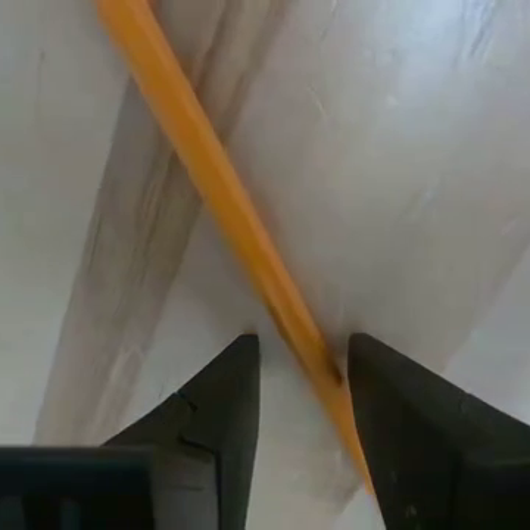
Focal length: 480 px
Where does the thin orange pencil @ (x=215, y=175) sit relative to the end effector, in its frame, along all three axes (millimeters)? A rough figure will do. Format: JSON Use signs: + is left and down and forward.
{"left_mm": 19, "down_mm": -42, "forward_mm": -12}
